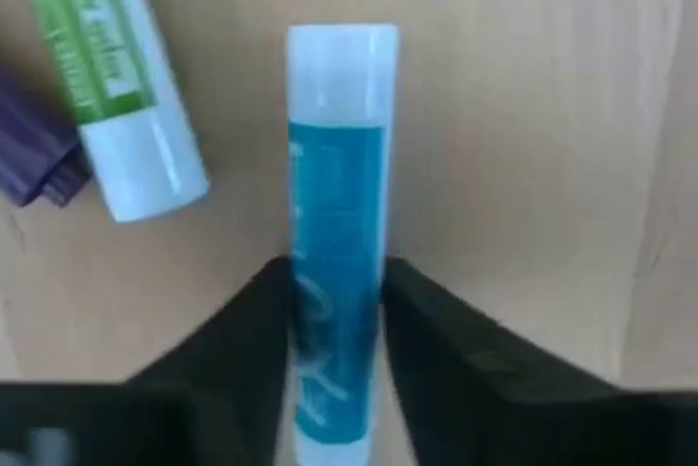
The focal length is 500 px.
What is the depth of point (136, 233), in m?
0.093
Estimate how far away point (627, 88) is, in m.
0.084
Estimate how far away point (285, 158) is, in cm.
8.9
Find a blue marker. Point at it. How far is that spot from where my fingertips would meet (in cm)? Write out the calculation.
Where the fingertips would meet: pixel (334, 293), depth ~ 10.9 cm
Blue marker: pixel (341, 54), depth ~ 7.9 cm
Ahead = object depth - fingertip depth = 7.9 - 10.9 = -3.0 cm
Right of the fingertips ~ -0.2 cm
Down from the fingertips ~ -4.3 cm
Total distance = sqrt(ahead**2 + right**2 + down**2) = sqrt((-3.0)**2 + (-0.2)**2 + (-4.3)**2) = 5.2 cm
